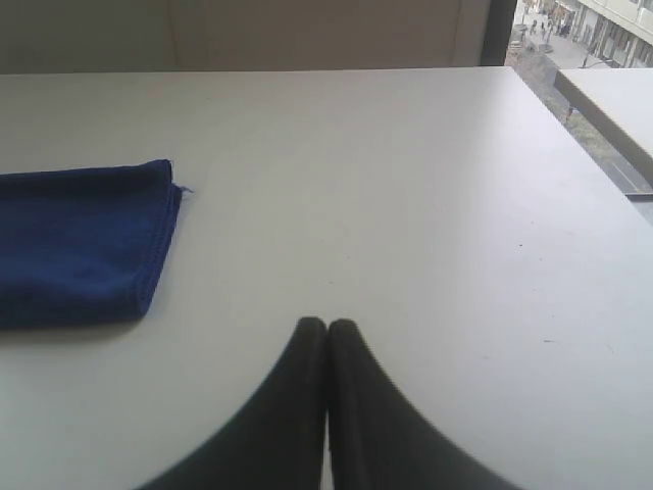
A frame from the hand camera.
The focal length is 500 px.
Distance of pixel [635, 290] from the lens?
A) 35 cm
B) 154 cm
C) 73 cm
A
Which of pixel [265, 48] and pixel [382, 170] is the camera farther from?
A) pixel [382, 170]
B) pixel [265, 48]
B
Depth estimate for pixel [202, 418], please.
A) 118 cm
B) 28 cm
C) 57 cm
B
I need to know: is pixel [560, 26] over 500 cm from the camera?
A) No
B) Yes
A
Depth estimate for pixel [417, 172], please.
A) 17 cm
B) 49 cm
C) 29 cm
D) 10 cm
B
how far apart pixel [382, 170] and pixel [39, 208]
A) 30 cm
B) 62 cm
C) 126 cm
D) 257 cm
A
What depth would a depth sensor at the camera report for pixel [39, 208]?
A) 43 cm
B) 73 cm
A
